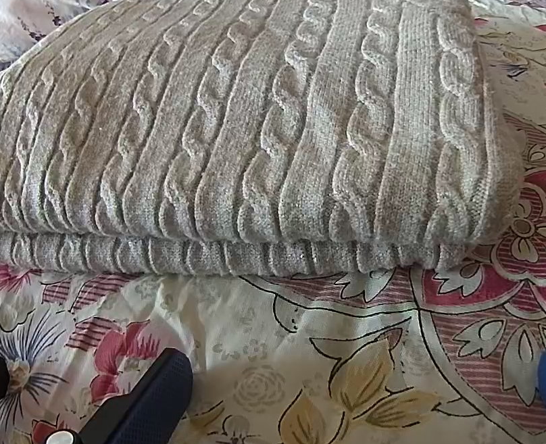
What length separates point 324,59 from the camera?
5.07 inches

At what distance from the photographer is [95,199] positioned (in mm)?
130

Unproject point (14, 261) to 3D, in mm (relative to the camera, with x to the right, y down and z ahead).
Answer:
(-115, 16, 157)

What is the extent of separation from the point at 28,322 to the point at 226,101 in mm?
112

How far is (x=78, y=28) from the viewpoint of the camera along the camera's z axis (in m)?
0.193

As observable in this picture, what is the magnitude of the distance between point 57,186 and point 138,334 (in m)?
0.059

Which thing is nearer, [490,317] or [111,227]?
[490,317]

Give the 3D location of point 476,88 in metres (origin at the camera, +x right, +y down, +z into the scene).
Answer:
(0.056, -0.039, 0.105)

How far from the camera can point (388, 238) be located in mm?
104

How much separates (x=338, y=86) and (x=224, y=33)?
0.062m

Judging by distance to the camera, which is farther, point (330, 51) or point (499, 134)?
point (330, 51)

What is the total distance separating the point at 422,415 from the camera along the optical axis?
0.093 m

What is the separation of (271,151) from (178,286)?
0.054 m

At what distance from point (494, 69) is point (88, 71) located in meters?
0.217

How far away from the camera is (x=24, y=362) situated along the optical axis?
12.8 cm

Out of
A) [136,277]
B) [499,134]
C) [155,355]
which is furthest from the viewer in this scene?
[136,277]

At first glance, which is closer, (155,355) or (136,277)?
(155,355)

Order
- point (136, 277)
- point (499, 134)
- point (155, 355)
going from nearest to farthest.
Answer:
point (499, 134)
point (155, 355)
point (136, 277)

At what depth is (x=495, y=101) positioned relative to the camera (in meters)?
0.102

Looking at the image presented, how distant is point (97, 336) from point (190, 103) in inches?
3.26

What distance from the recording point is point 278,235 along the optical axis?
0.112 metres

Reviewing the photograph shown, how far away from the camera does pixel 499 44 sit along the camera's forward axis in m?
0.239

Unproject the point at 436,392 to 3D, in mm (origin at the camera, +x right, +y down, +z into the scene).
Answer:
(41, 45, 96)
